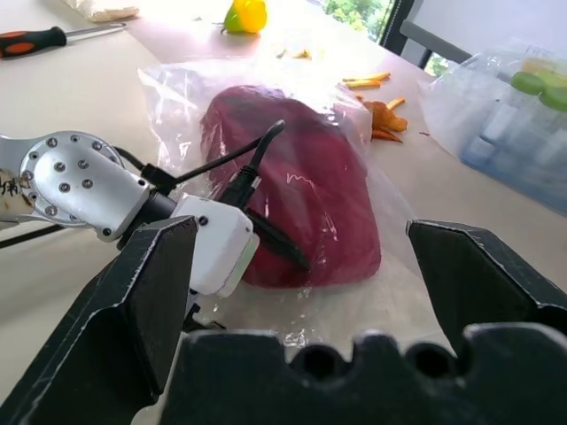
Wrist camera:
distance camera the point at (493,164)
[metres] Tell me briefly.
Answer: The distance from the camera to the point at (493,164) is 0.43 metres.
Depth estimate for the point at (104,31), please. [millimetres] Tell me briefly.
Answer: The point at (104,31) is at a depth of 505 millimetres.
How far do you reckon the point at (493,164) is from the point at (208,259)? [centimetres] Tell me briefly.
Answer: Going straight from the point at (493,164) to the point at (208,259) covers 41 centimetres.
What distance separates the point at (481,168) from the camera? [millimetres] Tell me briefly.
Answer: In camera coordinates, the point at (481,168) has a depth of 445 millimetres.
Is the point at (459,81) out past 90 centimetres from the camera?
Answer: No.
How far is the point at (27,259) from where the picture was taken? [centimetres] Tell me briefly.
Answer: Seen from the camera, the point at (27,259) lies at a depth of 25 centimetres.
